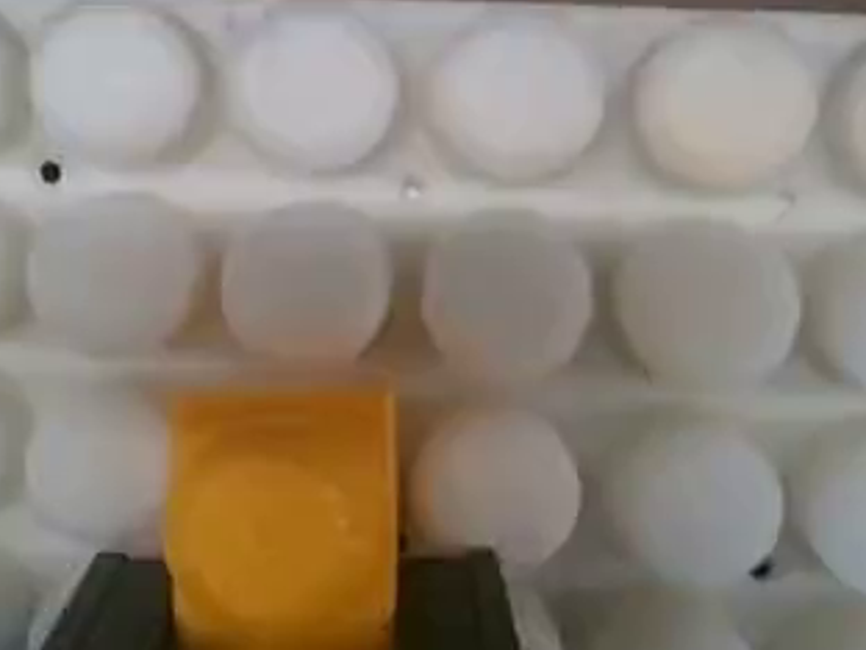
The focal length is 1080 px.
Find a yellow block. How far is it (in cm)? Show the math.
Location: (273, 643)
Opposite edges: (179, 641), (389, 641)
Size in pixels = 389 - 179 = 210 px
Physical size: about 2.5 cm
Distance = focal length * physical size / size in pixels = 1080 * 2.5 / 210 = 12.9 cm
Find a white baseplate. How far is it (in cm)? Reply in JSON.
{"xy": [800, 306], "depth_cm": 16.6}
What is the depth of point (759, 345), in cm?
16.4
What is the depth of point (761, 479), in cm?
16.7
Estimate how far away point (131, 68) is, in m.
0.167
